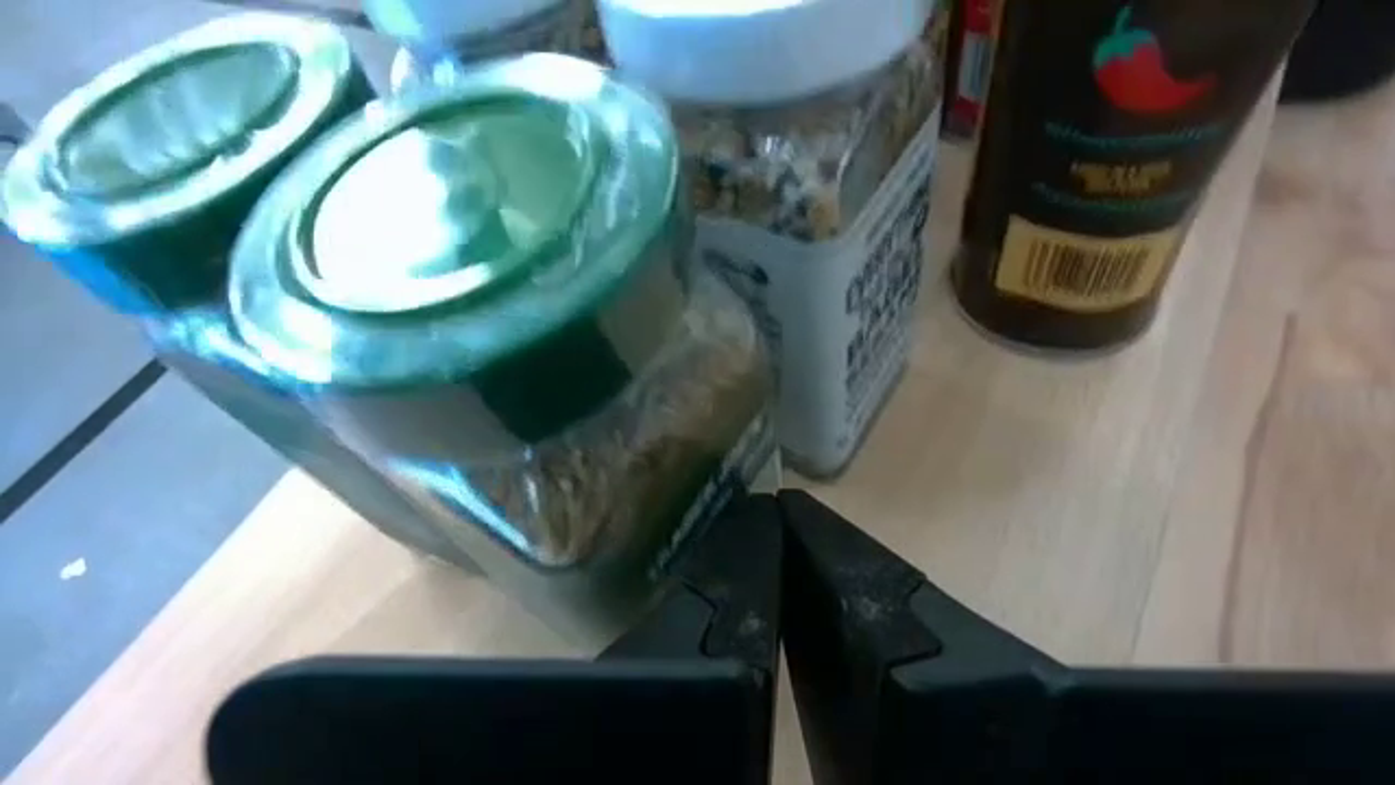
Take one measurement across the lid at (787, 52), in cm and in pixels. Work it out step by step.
True size ≈ 3.6 cm
Edges: (611, 52), (899, 52)
Size in the image = 899 − 611 = 288 px
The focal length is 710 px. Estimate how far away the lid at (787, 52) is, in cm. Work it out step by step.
Distance = focal length × true size / size in the image = 710 × 3.6 / 288 = 8.9 cm
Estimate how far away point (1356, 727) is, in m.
0.034
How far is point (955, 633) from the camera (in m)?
0.062
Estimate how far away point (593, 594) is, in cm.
8.9
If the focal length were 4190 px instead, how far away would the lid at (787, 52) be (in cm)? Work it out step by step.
Distance = focal length × true size / size in the image = 4190 × 3.6 / 288 = 52.4 cm
